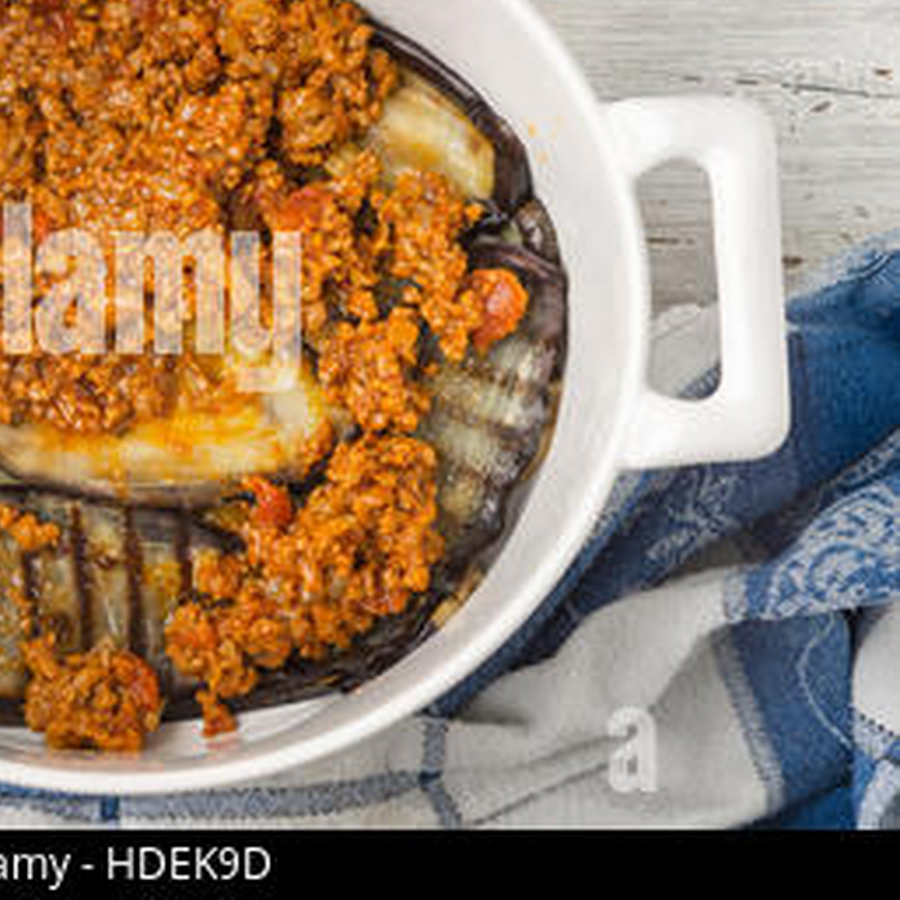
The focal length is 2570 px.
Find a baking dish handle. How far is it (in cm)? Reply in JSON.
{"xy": [740, 281], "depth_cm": 58.3}
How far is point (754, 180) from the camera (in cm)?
58.4
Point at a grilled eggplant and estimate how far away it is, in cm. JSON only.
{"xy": [8, 593], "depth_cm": 65.0}
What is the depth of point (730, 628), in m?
0.698
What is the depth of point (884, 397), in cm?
69.0
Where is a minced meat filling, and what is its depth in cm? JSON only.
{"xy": [99, 166], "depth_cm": 64.9}
